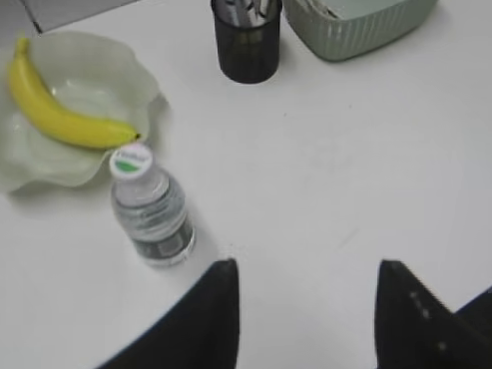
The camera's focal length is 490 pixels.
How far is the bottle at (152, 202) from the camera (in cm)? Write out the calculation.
Actual span ≈ 5.8 cm
Edges: (117, 220), (182, 188)
Span in pixels = √((182 - 117)² + (220 - 188)²) = 72 px
Depth = focal length · actual span / span in pixels = 490 · 5.8 / 72 = 39.5 cm
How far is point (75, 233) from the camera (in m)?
0.51
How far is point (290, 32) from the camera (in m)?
0.68
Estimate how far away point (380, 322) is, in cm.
11.2
